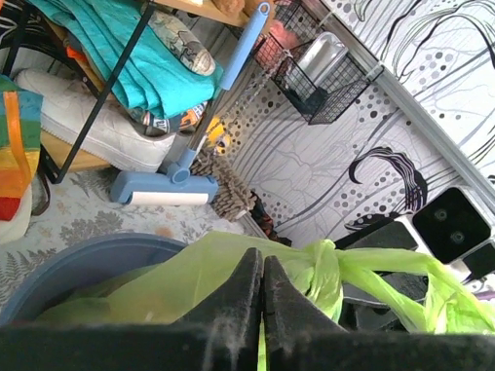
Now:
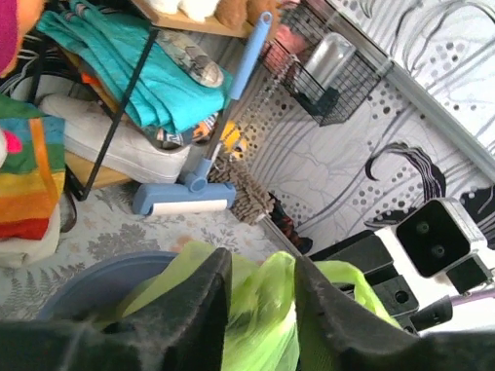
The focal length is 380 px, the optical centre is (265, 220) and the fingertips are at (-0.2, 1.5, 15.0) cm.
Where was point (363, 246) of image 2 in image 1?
[390, 232]
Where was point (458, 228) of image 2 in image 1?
[478, 214]
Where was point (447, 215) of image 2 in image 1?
[467, 202]
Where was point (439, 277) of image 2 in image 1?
[455, 264]
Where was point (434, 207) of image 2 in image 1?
[452, 196]
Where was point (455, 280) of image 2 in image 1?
[472, 266]
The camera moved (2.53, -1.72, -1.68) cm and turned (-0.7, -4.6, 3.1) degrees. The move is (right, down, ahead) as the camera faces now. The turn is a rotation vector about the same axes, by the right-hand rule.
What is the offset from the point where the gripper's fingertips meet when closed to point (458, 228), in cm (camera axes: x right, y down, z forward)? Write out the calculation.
Same point in image 1: (478, 214)
Lens distortion: small
With the camera's turn undone = (478, 214) rotated by (0.7, 4.6, -3.1) degrees = (519, 196)
Shift in x = 519 - 458 = 61 px
Pixels from centre = 519 - 265 = 254 px
Depth = (focal length * move right - pixels from centre * move ahead) / shift = (380 * 2.53 - 254 * (-1.68)) / 61 = (961.4 - (-426.72)) / 61 = 1388.12 / 61 = 22.8 cm
Right of the camera = (x - centre x) * depth / focal length = (458 - 265) * 22.8 / 380 = 11.6 cm
Down from the camera = (y - centre y) * depth / focal length = (228 - 220) * 22.8 / 380 = 0.5 cm
From the fingertips = (right, down, depth) - fingertips = (11.6, 0.5, 22.8) - (-0.2, 1.5, 15.0) = (11.8, -1.0, 7.8) cm
Between the fingers? no
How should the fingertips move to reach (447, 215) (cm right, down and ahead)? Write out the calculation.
Same point in image 1: (467, 202)
Lens distortion: small
With the camera's turn undone = (467, 202) rotated by (0.7, 4.6, -3.1) degrees = (507, 184)
Shift in x = 507 - 447 = 60 px
Pixels from centre = 507 - 265 = 242 px
Depth = (focal length * move right - pixels from centre * move ahead) / shift = (380 * 2.53 - 242 * (-1.68)) / 60 = (961.4 - (-406.56)) / 60 = 1367.96 / 60 = 22.8 cm
Right of the camera ~ 11.1 cm
Down from the camera ~ -0.3 cm
From the fingertips = (right, down, depth) - fingertips = (11.1, -0.3, 22.8) - (-0.2, 1.5, 15.0) = (11.3, -1.8, 7.8) cm
Between the fingers? no
